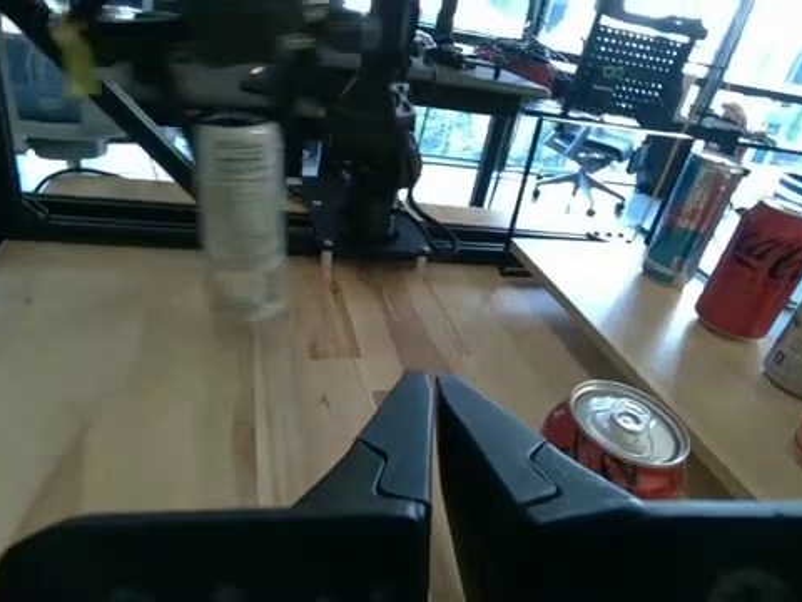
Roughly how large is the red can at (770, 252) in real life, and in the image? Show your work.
Physical size ≈ 12.3 cm
Endpoints: (727, 333), (796, 205)
Apparent size = √((796 - 727)² + (333 - 205)²) = 145 px
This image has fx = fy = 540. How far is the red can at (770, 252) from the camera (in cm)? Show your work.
Distance = focal length × physical size / apparent size = 540 × 12.3 / 145 = 45.8 cm
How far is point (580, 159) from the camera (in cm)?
360.8
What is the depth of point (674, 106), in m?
2.31
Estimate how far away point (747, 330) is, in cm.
49.1
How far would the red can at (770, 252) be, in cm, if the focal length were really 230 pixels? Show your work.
Distance = focal length × physical size / apparent size = 230 × 12.3 / 145 = 19.5 cm
